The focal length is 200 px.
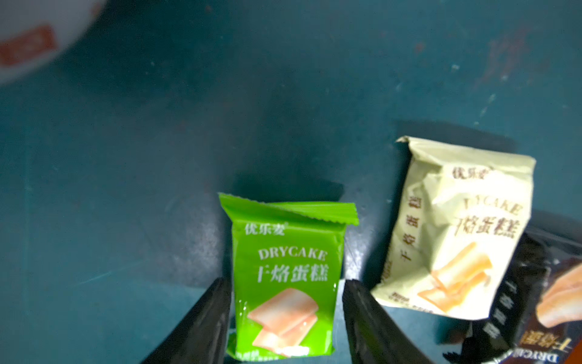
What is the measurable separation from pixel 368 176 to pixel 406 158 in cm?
1.7

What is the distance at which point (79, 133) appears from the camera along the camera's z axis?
7.7 cm

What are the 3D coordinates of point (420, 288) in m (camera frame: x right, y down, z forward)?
(0.053, 0.041, 0.081)

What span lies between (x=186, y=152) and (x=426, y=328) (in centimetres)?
14.7

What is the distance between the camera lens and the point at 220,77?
0.244 feet

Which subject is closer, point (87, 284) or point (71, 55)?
point (71, 55)

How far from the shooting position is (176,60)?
7.2cm

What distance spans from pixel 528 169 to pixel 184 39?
134 millimetres

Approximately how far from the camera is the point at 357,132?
0.082m

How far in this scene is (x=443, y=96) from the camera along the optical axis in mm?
80

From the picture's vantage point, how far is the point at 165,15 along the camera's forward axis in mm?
69

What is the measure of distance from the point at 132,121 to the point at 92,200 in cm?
3.7

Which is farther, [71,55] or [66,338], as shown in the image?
[66,338]

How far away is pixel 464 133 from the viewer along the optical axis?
84 mm

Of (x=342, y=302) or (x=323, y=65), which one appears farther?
(x=342, y=302)

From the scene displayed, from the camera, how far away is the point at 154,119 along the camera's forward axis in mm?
77

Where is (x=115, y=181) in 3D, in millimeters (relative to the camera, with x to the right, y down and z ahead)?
(-70, 1, 82)

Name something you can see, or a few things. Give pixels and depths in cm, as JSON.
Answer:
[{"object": "green packet", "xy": [283, 239], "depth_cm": 7.7}]
